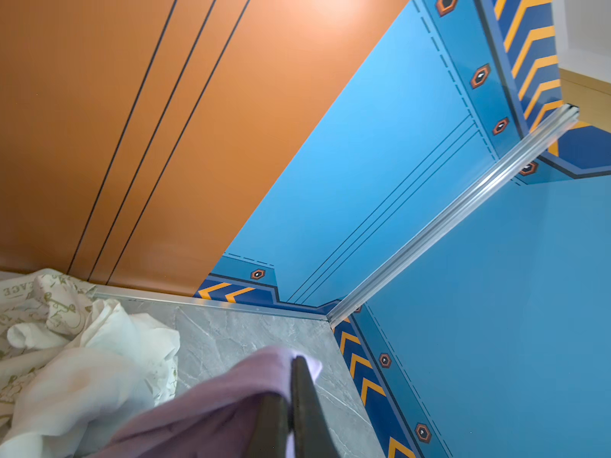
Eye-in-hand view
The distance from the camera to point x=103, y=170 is 0.401 m.
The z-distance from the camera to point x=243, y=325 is 0.717 m.
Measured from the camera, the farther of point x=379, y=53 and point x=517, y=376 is point x=517, y=376.
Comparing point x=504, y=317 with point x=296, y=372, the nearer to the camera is point x=296, y=372.
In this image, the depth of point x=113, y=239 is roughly 0.490 m.
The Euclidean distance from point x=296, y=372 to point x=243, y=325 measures 0.691 m.
